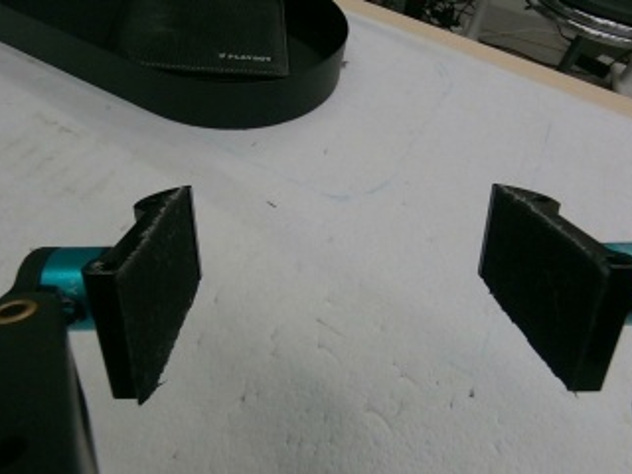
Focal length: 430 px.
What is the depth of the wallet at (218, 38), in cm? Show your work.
True span ≈ 10.5 cm
Endpoints: (117, 38), (285, 38)
Span in pixels = 285 - 117 = 168 px
Depth = focal length × true span / span in pixels = 430 × 10.5 / 168 = 26.9 cm
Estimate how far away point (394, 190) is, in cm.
22.7
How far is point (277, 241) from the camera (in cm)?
19.7
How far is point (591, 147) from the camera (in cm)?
27.2
